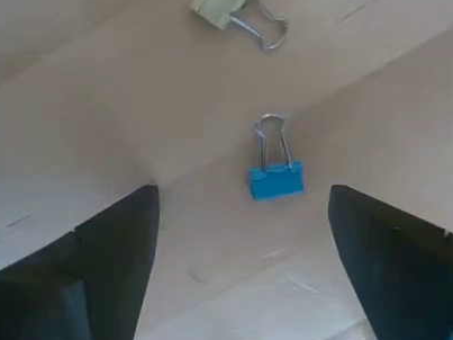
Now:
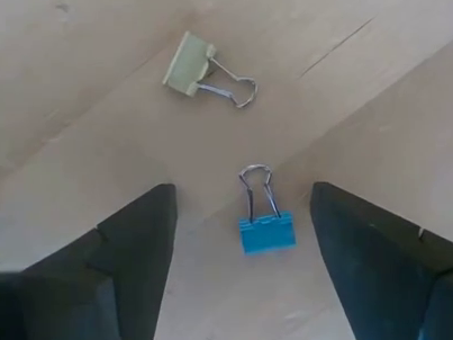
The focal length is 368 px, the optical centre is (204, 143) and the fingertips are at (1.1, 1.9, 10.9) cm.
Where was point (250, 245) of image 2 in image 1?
[259, 193]
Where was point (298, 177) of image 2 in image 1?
[308, 129]
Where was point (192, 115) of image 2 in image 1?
[214, 50]
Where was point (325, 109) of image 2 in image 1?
[348, 64]
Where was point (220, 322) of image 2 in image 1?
[211, 258]
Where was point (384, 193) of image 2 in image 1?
[377, 154]
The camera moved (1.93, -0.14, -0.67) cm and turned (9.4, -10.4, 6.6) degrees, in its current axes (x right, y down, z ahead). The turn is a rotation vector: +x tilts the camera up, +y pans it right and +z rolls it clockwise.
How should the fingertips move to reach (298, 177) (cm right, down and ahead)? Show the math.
In image 1: (308, 129)
Lens distortion: small
With the camera's turn undone = (308, 129) rotated by (-9.4, 10.4, -6.6) degrees = (387, 174)
Shift in x = 387 - 298 = 89 px
Pixels from centre = 387 - 204 = 183 px
Depth = (focal length * move right - pixels from centre * move ahead) / shift = (368 * 1.93 - 183 * (-0.67)) / 89 = (710.24 - (-122.61)) / 89 = 832.85 / 89 = 9.4 cm
Right of the camera = (x - centre x) * depth / focal length = (298 - 204) * 9.4 / 368 = 2.4 cm
Down from the camera = (y - centre y) * depth / focal length = (177 - 143) * 9.4 / 368 = 0.9 cm
Offset = (right, down, depth) - fingertips = (2.4, 0.9, 9.4) - (1.1, 1.9, 10.9) = (1.3, -1.0, -1.5) cm
Between the fingers? maybe
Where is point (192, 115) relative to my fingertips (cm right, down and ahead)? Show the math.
In image 1: (214, 50)
Lens distortion: small
With the camera's turn undone = (214, 50) rotated by (-9.4, 10.4, -6.6) degrees = (273, 107)
Shift in x = 273 - 192 = 81 px
Pixels from centre = 273 - 204 = 69 px
Depth = (focal length * move right - pixels from centre * move ahead) / shift = (368 * 1.93 - 69 * (-0.67)) / 81 = (710.24 - (-46.23)) / 81 = 756.47 / 81 = 9.3 cm
Right of the camera = (x - centre x) * depth / focal length = (192 - 204) * 9.3 / 368 = -0.3 cm
Down from the camera = (y - centre y) * depth / focal length = (115 - 143) * 9.3 / 368 = -0.7 cm
Offset = (right, down, depth) - fingertips = (-0.3, -0.7, 9.3) - (1.1, 1.9, 10.9) = (-1.4, -2.6, -1.6) cm
Between the fingers? no
